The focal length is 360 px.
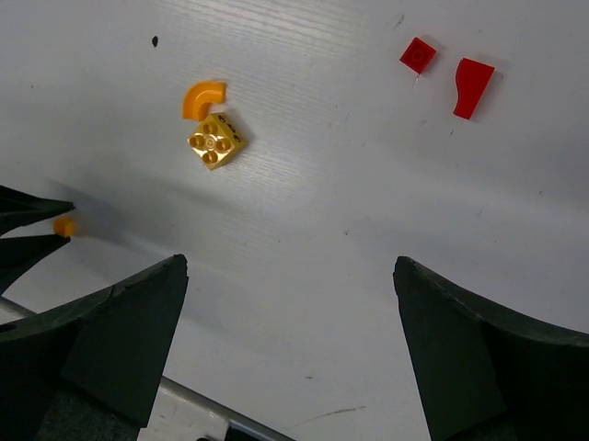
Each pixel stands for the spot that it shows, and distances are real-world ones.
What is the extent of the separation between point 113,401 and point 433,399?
8.8 cm

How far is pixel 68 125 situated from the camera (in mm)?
337

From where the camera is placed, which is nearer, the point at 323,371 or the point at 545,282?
the point at 545,282

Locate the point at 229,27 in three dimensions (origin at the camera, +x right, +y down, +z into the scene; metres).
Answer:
(-0.053, -0.140, 0.262)

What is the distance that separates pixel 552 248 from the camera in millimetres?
244

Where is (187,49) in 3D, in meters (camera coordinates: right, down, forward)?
(-0.088, -0.131, 0.277)

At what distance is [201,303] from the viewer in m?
0.359

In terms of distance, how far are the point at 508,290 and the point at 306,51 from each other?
226 millimetres

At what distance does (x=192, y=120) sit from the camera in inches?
11.63

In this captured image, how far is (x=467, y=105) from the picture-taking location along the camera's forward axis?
0.726ft

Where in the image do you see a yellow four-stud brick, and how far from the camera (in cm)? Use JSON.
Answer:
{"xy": [213, 141], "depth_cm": 27.3}

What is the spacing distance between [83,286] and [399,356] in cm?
34.7

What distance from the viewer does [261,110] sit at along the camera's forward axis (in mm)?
275

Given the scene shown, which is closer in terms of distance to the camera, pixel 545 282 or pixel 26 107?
pixel 545 282

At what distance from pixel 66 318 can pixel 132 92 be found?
0.889 feet

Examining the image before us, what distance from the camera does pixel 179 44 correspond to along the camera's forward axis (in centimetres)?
27.7

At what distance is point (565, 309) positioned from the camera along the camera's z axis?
0.254 m

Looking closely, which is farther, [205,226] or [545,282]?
[205,226]
